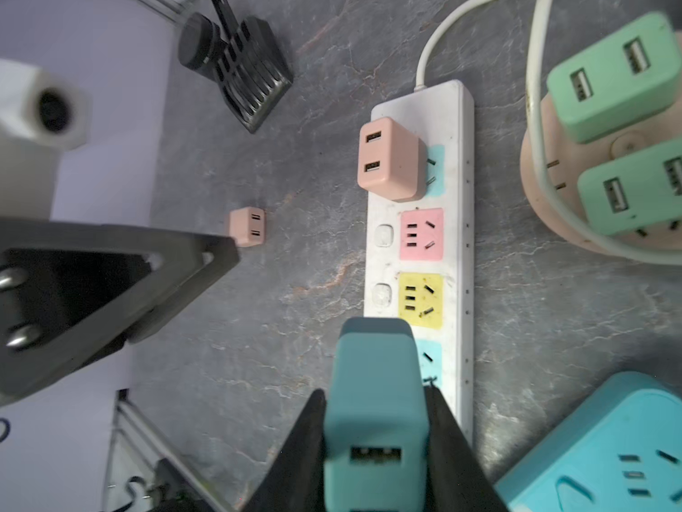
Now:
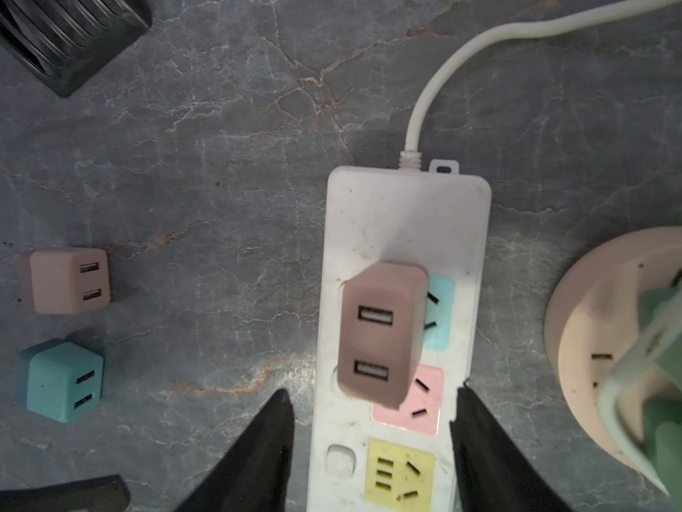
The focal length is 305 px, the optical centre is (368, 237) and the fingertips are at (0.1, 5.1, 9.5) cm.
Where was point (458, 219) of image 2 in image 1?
[442, 107]
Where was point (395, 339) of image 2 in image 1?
[382, 144]
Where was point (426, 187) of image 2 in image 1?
[422, 95]
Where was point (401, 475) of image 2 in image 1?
[421, 296]
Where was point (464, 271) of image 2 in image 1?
[449, 137]
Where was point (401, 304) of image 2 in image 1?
[386, 125]
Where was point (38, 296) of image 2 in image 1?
[231, 234]
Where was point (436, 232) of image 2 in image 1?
[430, 120]
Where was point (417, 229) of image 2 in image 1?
[419, 121]
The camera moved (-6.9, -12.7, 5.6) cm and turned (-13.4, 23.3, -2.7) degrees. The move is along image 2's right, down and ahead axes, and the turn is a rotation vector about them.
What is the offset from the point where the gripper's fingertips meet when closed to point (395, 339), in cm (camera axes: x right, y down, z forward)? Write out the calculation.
In image 1: (382, 144)
Lens distortion: small
Without the rotation = (382, 144) rotated by (13.4, -23.3, 2.7) degrees = (254, 45)
Shift in y = 45 - 339 = -294 px
Pixels from centre = 45 - 237 = -192 px
Depth = (focal length * move down - pixels from centre * move ahead) / shift = (305 * (-12.7) - (-192) * 5.6) / (-294) = (-3873.5 - (-1075.2)) / (-294) = -2798.3 / (-294) = 9.5 cm
Right of the camera ≈ 0.8 cm
Down from the camera ≈ 3.0 cm
From the fingertips = (right, down, depth) - fingertips = (0.8, 3.0, 9.5) - (0.1, 5.1, 9.5) = (0.7, -2.1, 0.0) cm
Between the fingers? no
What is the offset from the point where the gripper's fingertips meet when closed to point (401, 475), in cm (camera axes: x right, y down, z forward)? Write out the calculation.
In image 1: (421, 296)
Lens distortion: small
Without the rotation = (421, 296) rotated by (13.4, -23.3, 2.7) degrees = (294, 223)
Shift in y = 223 - 475 = -252 px
Pixels from centre = 223 - 237 = -14 px
Depth = (focal length * move down - pixels from centre * move ahead) / shift = (305 * (-12.7) - (-14) * 5.6) / (-252) = (-3873.5 - (-78.4)) / (-252) = -3795.1 / (-252) = 15.1 cm
Right of the camera ≈ 1.6 cm
Down from the camera ≈ 11.0 cm
From the fingertips = (right, down, depth) - fingertips = (1.6, 11.0, 15.1) - (0.1, 5.1, 9.5) = (1.5, 5.9, 5.6) cm
Between the fingers? no
